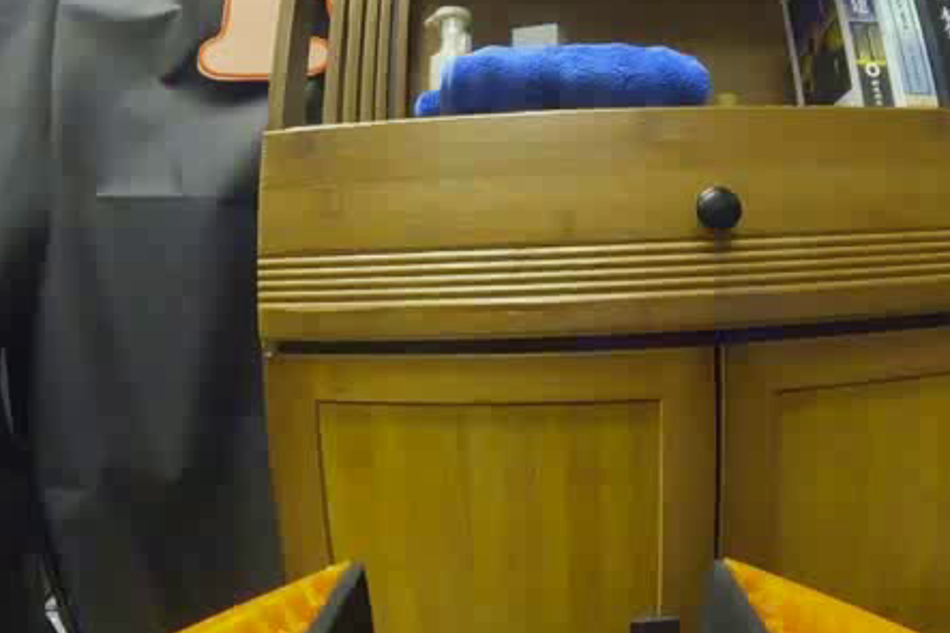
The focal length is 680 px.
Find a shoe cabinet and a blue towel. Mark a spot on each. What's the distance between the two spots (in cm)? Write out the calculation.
Shoe cabinet: pixel (672, 374), depth ≈ 37.3 cm
Blue towel: pixel (565, 78), depth ≈ 41.7 cm
Gap in the image plane ≈ 21.0 cm
Depth gap = 41.7 − 37.3 = 4.4 cm
Straight-line distance = √(gap in the image plane² + depth gap²) = √(21.0² + 4.4²) = 21.5 cm
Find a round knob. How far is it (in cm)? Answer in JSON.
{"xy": [717, 207], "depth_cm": 36.1}
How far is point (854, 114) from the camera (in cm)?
37.9
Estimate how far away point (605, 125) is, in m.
0.39
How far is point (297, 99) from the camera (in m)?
0.43
